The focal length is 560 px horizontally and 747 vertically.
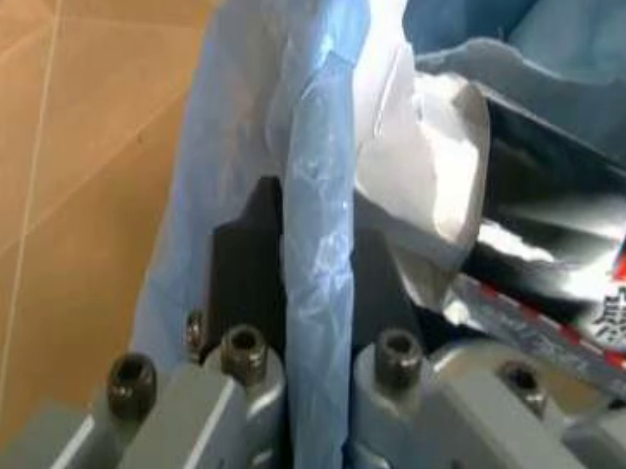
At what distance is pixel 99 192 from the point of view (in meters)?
0.50

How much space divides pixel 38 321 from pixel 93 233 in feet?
0.25

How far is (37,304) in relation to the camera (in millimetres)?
444

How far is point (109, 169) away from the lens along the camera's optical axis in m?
0.51

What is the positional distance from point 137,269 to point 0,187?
13.9 centimetres

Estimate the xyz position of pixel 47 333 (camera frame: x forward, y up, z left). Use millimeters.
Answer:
(438, -61, 218)

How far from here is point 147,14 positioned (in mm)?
590

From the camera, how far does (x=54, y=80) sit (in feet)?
1.74

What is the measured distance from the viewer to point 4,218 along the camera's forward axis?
46.4 cm

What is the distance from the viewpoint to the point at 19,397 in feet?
1.36

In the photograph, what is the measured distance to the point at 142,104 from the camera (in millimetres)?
545

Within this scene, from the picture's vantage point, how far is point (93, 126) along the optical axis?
1.708ft

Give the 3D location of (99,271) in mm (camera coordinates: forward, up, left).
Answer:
(468, -24, 186)

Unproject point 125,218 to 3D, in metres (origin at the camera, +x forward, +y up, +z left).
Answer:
(0.493, 0.011, 0.171)

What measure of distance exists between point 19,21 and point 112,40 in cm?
9.8
